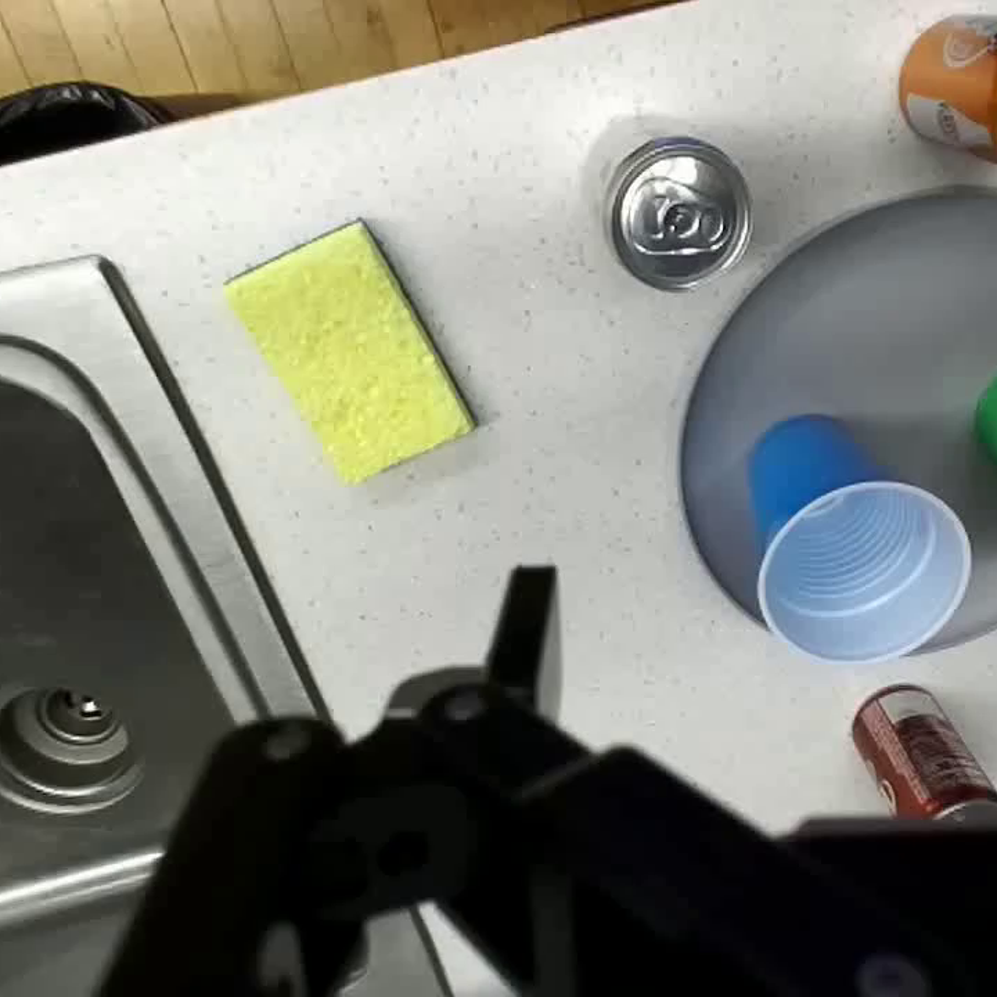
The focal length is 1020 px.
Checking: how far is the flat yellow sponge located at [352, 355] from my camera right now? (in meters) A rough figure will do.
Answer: 0.47 meters
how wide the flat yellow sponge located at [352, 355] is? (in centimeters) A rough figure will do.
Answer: 7 centimeters
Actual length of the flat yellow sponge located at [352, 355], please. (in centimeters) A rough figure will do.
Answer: 11 centimeters
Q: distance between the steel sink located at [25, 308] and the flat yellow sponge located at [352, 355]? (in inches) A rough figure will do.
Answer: 6 inches
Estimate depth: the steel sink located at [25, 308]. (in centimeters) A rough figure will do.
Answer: 46 centimeters
